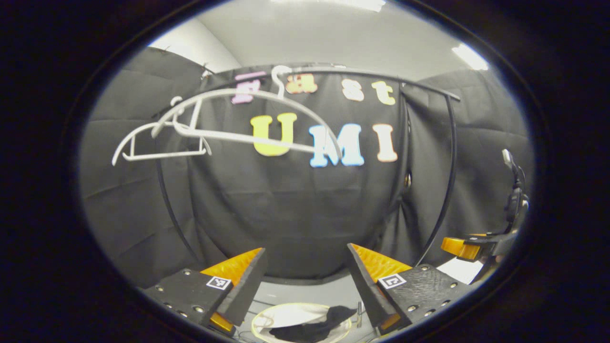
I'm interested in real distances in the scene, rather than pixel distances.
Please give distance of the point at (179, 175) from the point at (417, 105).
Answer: The distance from the point at (179, 175) to the point at (417, 105) is 177.3 cm.
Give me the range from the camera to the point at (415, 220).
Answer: The distance between the lens and the point at (415, 220) is 79.8 cm.
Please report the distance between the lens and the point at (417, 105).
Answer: The depth of the point at (417, 105) is 76.5 cm.
